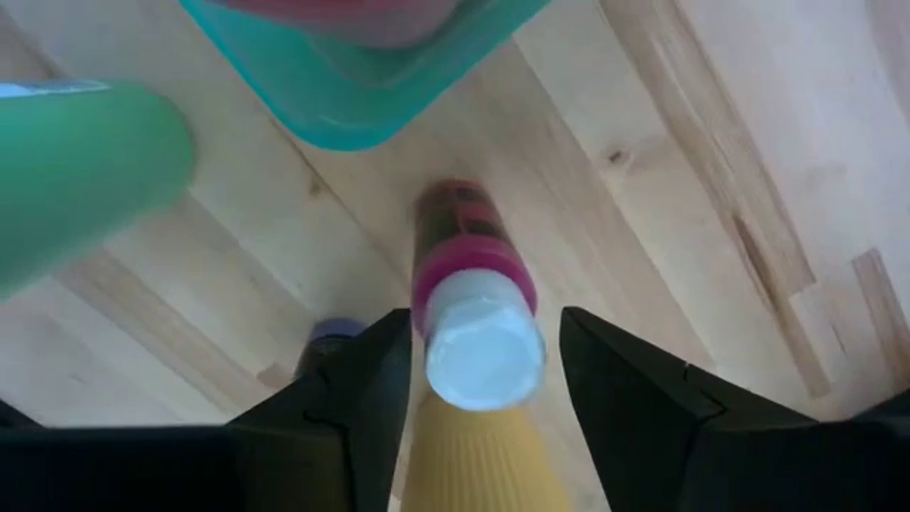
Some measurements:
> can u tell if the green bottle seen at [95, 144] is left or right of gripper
left
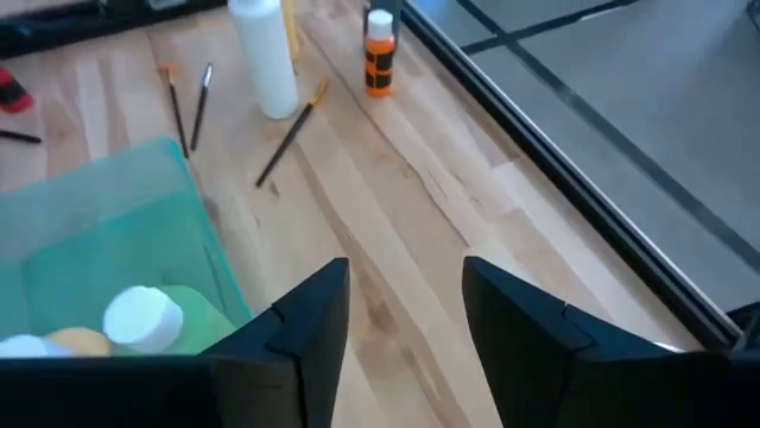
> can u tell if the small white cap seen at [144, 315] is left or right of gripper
left
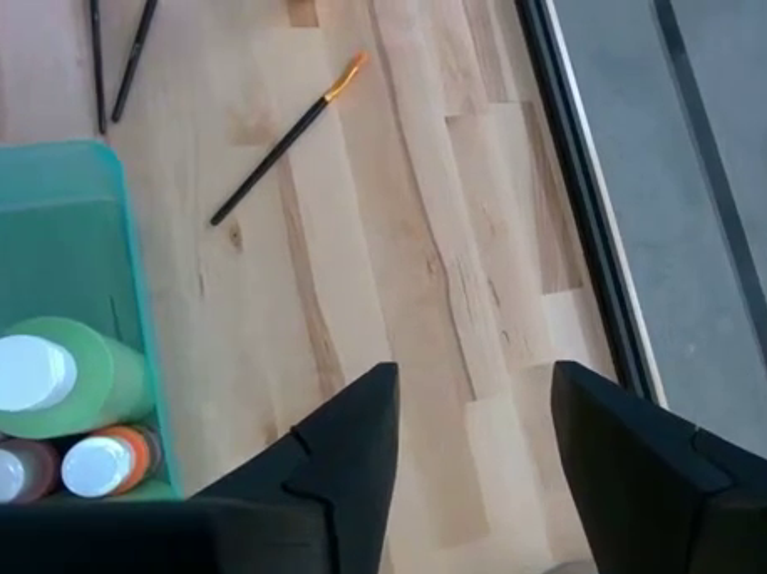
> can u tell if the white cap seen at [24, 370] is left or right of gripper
left
